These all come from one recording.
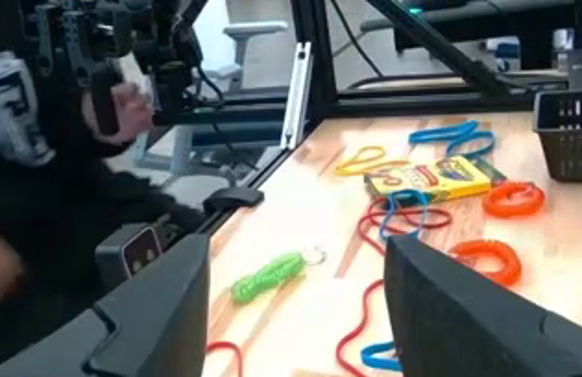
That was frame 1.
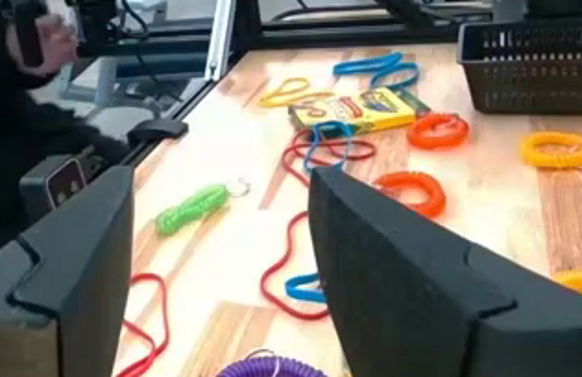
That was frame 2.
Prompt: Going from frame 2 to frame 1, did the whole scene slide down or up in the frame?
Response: down

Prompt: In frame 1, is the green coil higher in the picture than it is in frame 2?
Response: no

